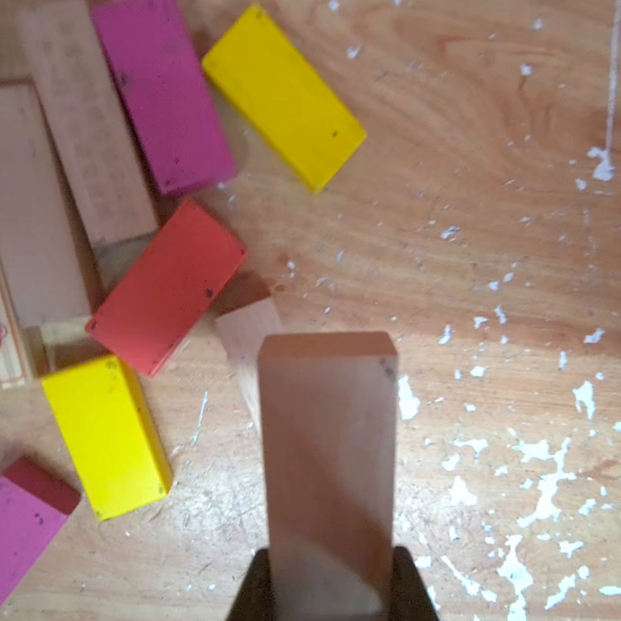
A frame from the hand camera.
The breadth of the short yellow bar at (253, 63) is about 0.030 meters.
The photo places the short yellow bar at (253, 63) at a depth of 0.152 meters.
